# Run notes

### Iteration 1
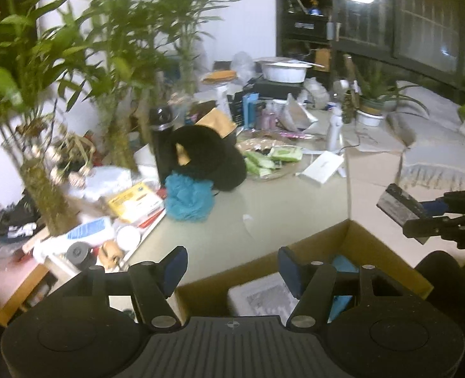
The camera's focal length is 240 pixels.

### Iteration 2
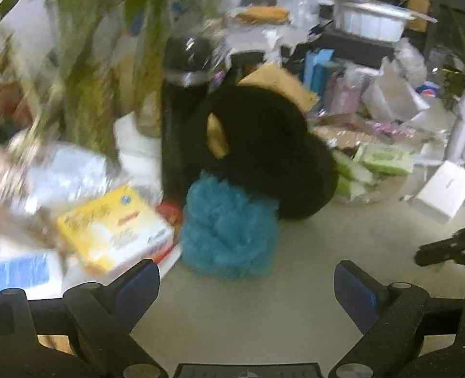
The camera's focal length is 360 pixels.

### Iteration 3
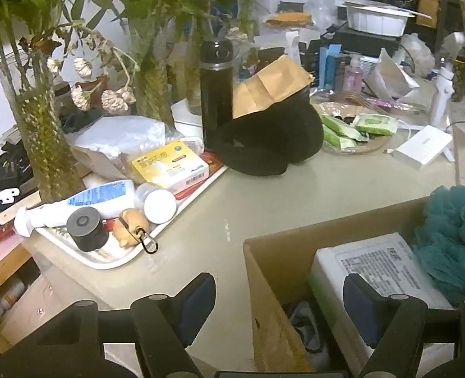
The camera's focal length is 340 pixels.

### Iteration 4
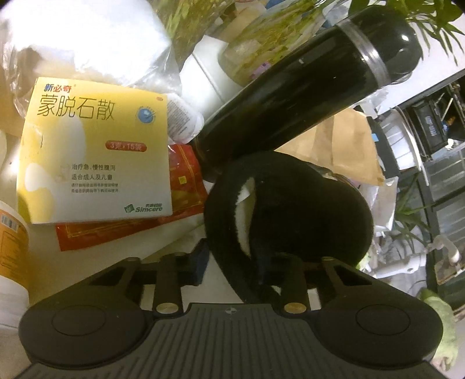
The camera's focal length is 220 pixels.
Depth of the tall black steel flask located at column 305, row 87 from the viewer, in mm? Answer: Approx. 134 mm.
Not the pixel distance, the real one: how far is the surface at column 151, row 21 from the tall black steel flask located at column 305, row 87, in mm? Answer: Approx. 133 mm.
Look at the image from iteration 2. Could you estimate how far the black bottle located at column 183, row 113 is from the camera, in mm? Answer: Approx. 416 mm.
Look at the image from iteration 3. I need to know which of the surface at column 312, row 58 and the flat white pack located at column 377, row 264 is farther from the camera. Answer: The surface at column 312, row 58.
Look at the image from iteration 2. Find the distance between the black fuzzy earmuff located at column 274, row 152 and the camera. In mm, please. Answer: Approx. 445 mm.
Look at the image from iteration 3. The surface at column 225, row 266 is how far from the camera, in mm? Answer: Approx. 445 mm.
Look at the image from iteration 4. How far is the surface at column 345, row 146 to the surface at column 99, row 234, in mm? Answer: Approx. 308 mm.
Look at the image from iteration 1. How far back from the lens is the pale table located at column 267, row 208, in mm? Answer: Approx. 573 mm.
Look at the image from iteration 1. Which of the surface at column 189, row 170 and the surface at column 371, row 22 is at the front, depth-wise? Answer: The surface at column 189, row 170.
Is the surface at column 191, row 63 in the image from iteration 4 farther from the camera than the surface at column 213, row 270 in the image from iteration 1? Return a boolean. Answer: False
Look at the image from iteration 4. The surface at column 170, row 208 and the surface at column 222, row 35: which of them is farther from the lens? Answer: The surface at column 222, row 35.
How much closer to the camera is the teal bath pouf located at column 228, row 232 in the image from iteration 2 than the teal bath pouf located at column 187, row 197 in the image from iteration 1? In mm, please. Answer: 134 mm.
